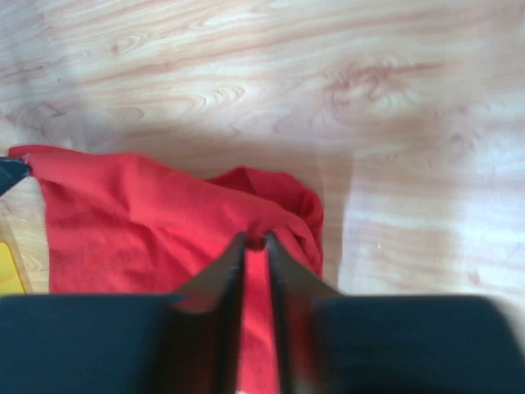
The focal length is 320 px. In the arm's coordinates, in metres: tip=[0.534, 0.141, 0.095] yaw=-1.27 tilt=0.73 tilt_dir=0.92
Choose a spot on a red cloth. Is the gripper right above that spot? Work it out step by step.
Red cloth: pixel (132, 237)
Where the gripper would land: (280, 220)
Offset right in the picture ≈ -0.139 m
Offset up in the picture ≈ -0.045 m
Picture right, in the arm's axes = (cos(yaw), sin(yaw)) = (cos(-1.27), sin(-1.27)) = (0.296, -0.955)
Picture up, in the arm's axes = (-sin(yaw), cos(yaw)) = (0.955, 0.296)
Move = offset right × picture right + offset up × picture up = -0.139 × (0.296, -0.955) + (-0.045) × (0.955, 0.296) = (-0.084, 0.119) m
Goal = tip + move = (0.534, 0.141) + (-0.084, 0.119) = (0.450, 0.260) m
Distance to move = √((-0.084)² + 0.119²) = 0.146 m
Lined up (within 0.02 m)? 0.146 ≥ 0.02, so no
